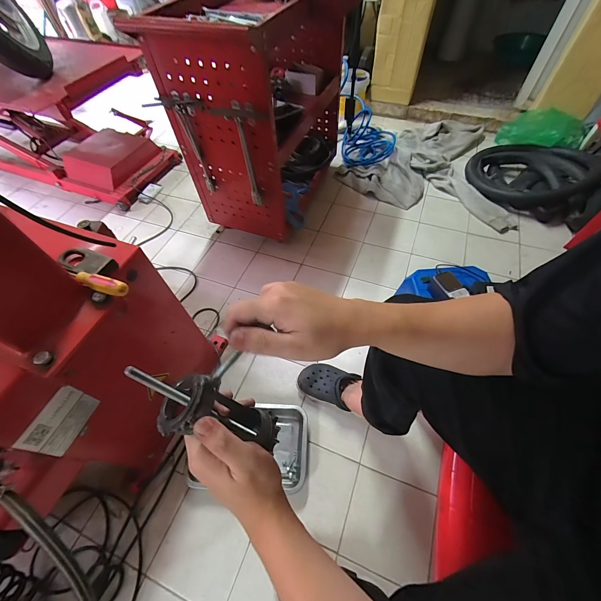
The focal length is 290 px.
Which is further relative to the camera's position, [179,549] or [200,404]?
[179,549]

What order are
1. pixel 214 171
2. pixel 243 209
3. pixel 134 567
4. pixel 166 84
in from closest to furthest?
1. pixel 134 567
2. pixel 166 84
3. pixel 214 171
4. pixel 243 209

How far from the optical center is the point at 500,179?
4.805 feet

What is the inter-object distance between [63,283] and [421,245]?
3.936 feet

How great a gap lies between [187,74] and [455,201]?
4.022 feet

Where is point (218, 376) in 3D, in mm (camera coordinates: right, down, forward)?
(-71, 65, 254)

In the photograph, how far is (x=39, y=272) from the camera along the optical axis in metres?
0.405

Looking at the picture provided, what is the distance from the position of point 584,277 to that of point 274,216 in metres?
0.979

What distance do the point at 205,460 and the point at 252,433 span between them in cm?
6.5

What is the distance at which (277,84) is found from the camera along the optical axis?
126.4 cm

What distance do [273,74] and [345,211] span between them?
2.231 ft

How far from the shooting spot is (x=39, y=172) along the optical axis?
5.238 feet

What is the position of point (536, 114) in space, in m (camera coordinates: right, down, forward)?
(1.260, -0.993, 1.558)

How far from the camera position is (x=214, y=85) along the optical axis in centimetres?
80.6

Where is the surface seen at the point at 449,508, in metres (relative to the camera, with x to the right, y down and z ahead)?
(0.217, 0.302, 0.425)

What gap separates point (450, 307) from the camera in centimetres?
32.2

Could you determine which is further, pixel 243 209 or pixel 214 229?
pixel 214 229

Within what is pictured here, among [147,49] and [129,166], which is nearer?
[147,49]

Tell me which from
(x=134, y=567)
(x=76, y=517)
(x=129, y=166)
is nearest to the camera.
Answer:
(x=134, y=567)

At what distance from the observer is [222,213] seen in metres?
1.204

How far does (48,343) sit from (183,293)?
74.5 cm

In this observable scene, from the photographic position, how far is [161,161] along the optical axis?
160.4 cm

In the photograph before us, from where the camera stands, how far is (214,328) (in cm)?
104.5
